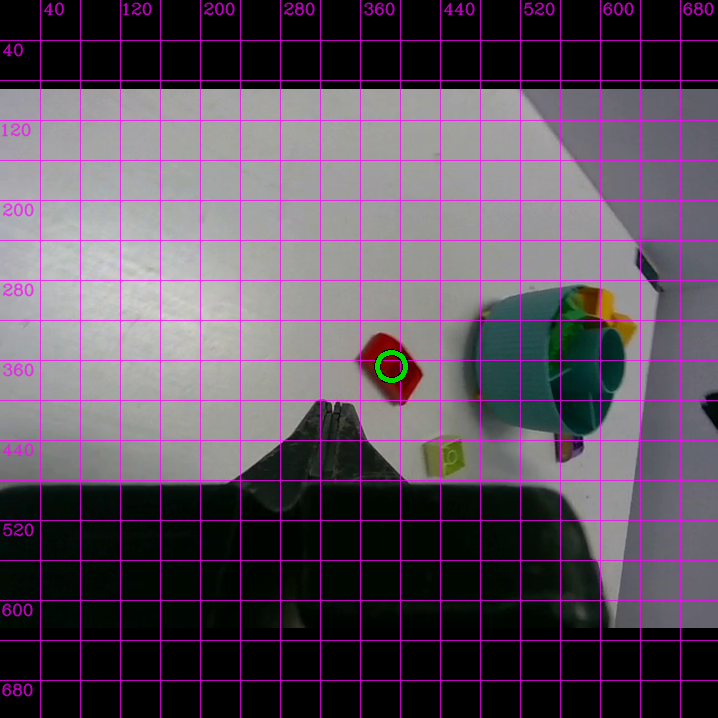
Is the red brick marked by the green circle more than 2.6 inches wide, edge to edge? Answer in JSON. {"value": false}
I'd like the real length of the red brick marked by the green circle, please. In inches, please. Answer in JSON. {"value_in": 2.4}
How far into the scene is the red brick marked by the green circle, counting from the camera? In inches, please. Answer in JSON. {"value_in": 14.8}
